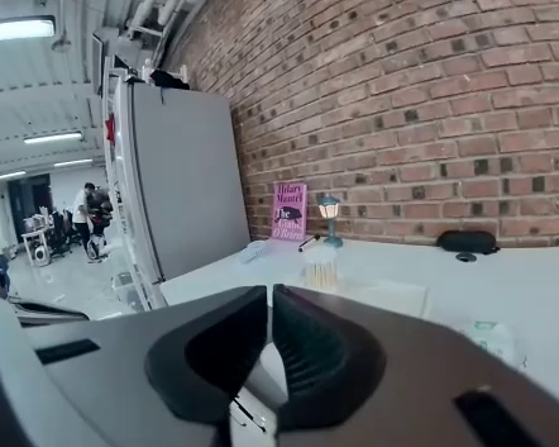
Tell me how far into the scene point (349, 136) sits, measured from the camera. Use centimeters. No need to be exact. Tell me briefly. Answer: Roughly 60 centimeters from the viewpoint.
Point (171, 113) and point (410, 94): which of them is farther from the lens? Answer in a sentence. Answer: I think point (171, 113).
depth of point (340, 184)
Use centimeters. No need to be exact. Answer in a sentence. Answer: I'd say 68 centimeters.
Which sits further from the lens, point (302, 184) or point (277, 267)? Answer in a sentence. Answer: Point (302, 184) is further away.
Can you tell how far point (151, 100) is from the camera? Use centimeters. No need to be exact. Tell me briefly. Answer: About 58 centimeters from the camera.
In three-dimensional space, how far apart are point (171, 113) and point (340, 184)? Use centimeters. No need to be exact. Tell me briefly. Answer: 76 centimeters
Find the distance between point (410, 94) and point (349, 136). Use centimeters. No need to be exact. Answer in a sentence. Answer: I get 24 centimeters.
